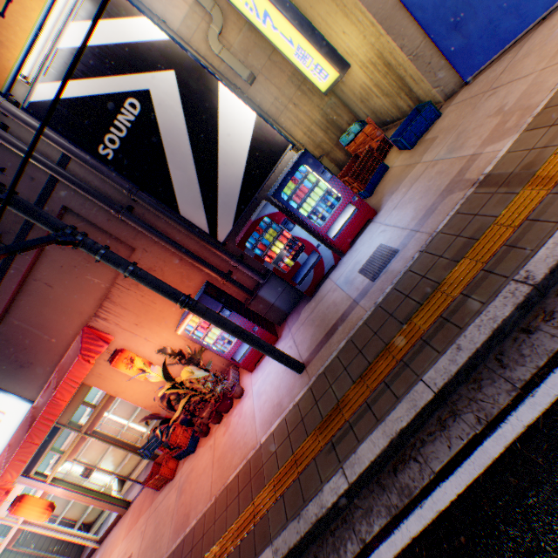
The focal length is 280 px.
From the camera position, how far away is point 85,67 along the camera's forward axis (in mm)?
5090

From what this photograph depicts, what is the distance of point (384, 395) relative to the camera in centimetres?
331

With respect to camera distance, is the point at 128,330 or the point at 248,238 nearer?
the point at 248,238

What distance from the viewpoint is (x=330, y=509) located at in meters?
3.11

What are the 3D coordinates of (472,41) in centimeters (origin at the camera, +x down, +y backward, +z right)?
(-456, -536, 371)

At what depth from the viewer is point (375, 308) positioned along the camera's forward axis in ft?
14.3

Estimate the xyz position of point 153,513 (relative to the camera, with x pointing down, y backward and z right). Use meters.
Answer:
(5.82, -6.91, -3.12)

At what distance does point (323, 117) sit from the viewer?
9375mm

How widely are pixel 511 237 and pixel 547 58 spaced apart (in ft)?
11.6

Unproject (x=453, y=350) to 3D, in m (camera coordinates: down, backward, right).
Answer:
(0.74, -2.92, 1.83)

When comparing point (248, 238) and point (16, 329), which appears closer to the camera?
point (248, 238)

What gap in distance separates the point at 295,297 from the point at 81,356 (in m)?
4.78

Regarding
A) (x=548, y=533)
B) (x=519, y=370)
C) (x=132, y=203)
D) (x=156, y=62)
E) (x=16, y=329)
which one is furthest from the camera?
(x=16, y=329)

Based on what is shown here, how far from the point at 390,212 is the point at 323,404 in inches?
153

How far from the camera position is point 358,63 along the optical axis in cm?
711

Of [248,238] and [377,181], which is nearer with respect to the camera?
[248,238]

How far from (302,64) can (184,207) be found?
5.95m

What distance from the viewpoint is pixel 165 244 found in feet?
19.9

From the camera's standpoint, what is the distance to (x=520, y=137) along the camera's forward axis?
151 inches

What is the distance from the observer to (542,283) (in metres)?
2.63

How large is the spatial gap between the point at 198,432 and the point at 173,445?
2.33ft

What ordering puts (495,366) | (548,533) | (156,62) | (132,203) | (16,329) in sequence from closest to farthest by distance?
(548,533)
(495,366)
(156,62)
(132,203)
(16,329)

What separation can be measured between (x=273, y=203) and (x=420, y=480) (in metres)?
5.51
